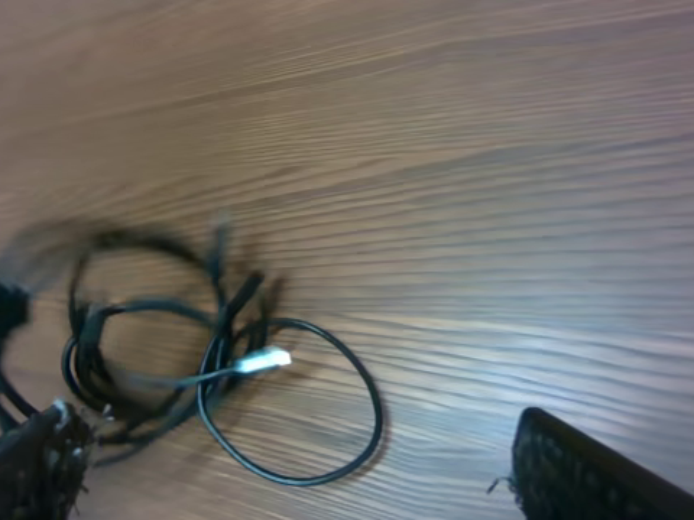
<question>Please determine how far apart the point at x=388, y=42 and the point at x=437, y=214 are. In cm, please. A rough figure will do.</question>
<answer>17 cm</answer>
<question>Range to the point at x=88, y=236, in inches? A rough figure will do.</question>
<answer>17 in</answer>
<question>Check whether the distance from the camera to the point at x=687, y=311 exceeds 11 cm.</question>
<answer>yes</answer>
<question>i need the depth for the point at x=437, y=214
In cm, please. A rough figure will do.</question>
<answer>33 cm</answer>
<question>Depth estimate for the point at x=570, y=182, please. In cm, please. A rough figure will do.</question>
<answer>30 cm</answer>
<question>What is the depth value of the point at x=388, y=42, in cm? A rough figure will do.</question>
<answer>40 cm</answer>
